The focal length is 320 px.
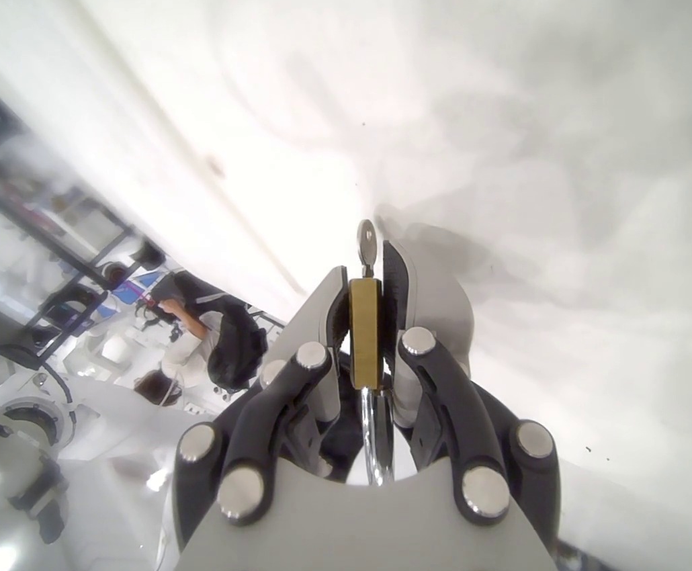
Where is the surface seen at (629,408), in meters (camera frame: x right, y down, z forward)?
(0.114, 0.050, 0.118)

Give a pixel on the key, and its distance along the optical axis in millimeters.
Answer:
(367, 246), 114 millimeters

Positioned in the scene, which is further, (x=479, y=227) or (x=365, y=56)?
(x=479, y=227)

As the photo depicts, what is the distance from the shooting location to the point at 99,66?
14.3 cm

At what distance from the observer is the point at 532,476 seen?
0.062 m

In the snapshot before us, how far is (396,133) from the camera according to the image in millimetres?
80

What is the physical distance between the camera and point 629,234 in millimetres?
63

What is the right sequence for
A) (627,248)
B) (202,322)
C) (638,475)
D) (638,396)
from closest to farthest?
(627,248) < (638,396) < (638,475) < (202,322)

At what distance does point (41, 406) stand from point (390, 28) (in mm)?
511

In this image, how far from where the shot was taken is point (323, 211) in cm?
13.6

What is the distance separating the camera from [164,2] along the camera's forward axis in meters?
0.089

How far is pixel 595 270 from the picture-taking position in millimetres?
76

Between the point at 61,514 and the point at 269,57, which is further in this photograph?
the point at 61,514

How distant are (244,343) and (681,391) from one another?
214.2cm

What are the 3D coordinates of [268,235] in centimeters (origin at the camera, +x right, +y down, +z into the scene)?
(-4.7, -3.0, 19.8)

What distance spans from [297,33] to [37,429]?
462 mm

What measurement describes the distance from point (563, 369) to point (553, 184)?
0.304ft

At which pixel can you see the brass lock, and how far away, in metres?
(364, 335), 0.103 metres

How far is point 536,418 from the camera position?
7.42 inches
